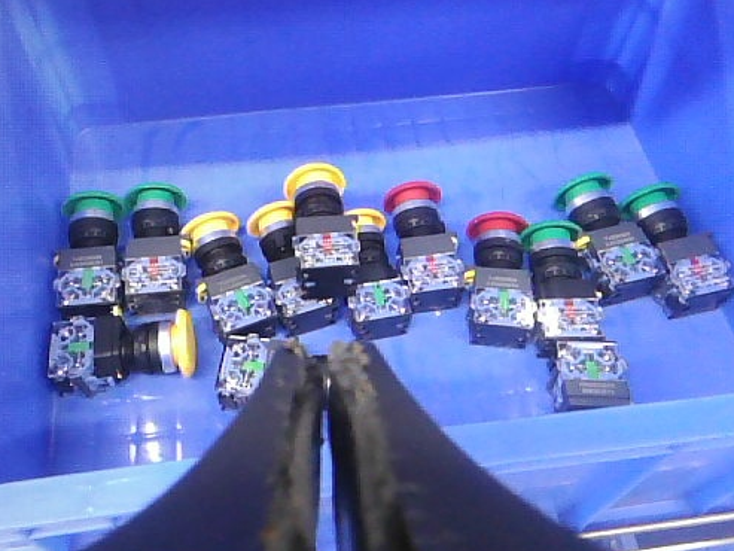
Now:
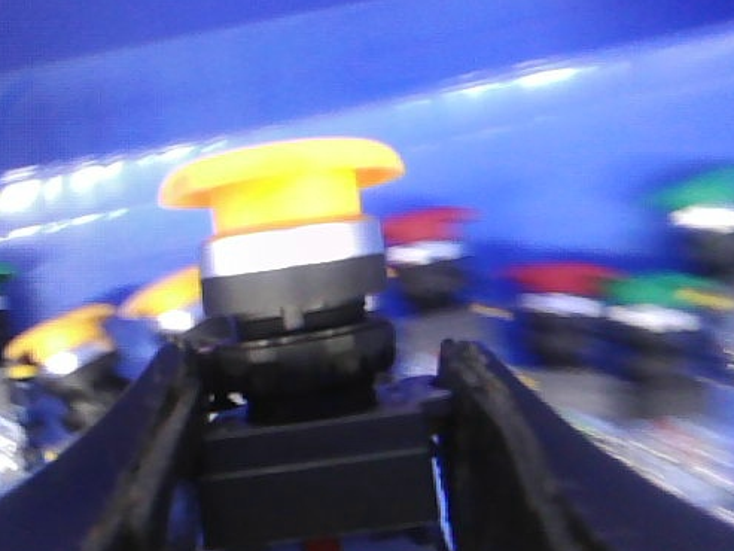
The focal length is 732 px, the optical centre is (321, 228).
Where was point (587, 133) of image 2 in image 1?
[522, 170]
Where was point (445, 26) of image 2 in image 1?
[441, 113]
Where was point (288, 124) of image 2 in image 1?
[346, 153]
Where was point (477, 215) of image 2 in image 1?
[455, 205]
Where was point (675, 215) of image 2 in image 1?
[568, 199]
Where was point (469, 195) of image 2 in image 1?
[451, 195]
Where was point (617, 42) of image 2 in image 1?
[541, 128]
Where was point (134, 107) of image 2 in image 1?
[258, 137]
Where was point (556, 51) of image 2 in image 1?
[505, 130]
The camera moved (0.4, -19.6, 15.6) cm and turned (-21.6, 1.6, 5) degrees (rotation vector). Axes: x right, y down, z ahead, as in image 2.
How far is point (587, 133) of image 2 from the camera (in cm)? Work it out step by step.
Same point in image 1: (522, 170)
Lens distortion: small
Without the rotation = (522, 170) rotated by (21.6, -1.6, -5) degrees = (502, -148)
Disparity in y = -148 - 133 = -281 px
Pixels from centre = -148 - 228 = -376 px
Depth = (focal length * move down - pixels from centre * move ahead) / disparity = (732 * (-19.6) - (-376) * 15.6) / (-281) = (-14347.2 - (-5865.6)) / (-281) = -8481.6 / (-281) = 30.2 cm
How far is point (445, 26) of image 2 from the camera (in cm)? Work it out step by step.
Same point in image 1: (441, 113)
Lens distortion: small
Without the rotation = (441, 113) rotated by (21.6, -1.6, -5) degrees = (411, -213)
Disparity in y = -213 - 26 = -239 px
Pixels from centre = -213 - 228 = -441 px
Depth = (focal length * move down - pixels from centre * move ahead) / disparity = (732 * (-19.6) - (-441) * 15.6) / (-239) = (-14347.2 - (-6879.6)) / (-239) = -7467.6 / (-239) = 31.2 cm
